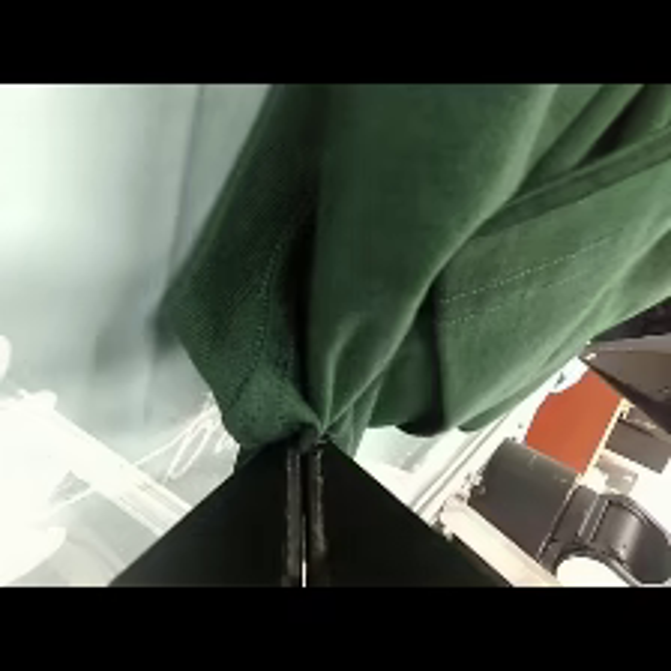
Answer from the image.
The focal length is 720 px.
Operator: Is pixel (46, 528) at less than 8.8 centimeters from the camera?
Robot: no
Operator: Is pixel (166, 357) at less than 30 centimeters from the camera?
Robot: yes
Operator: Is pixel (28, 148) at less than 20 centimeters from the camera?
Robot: yes
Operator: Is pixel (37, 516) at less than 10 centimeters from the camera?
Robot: no
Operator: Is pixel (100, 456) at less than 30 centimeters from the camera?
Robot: yes
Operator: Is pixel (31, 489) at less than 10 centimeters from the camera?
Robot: no
